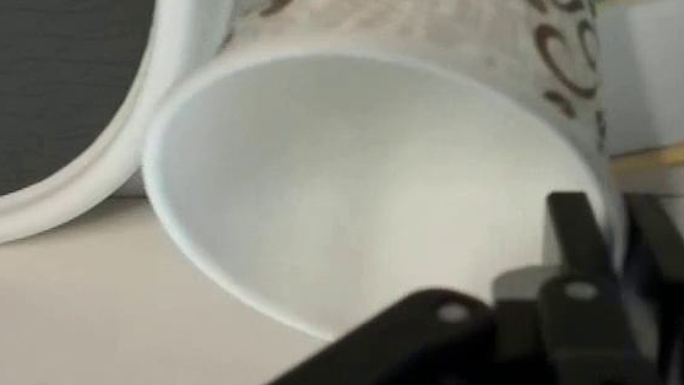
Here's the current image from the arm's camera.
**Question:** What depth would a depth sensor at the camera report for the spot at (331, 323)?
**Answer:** I'd say 20.0 centimeters.

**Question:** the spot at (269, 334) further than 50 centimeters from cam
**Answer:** Nope

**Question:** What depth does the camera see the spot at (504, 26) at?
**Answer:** Roughly 14.8 centimeters.

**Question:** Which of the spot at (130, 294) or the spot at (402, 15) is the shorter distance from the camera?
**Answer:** Should be the spot at (402, 15).

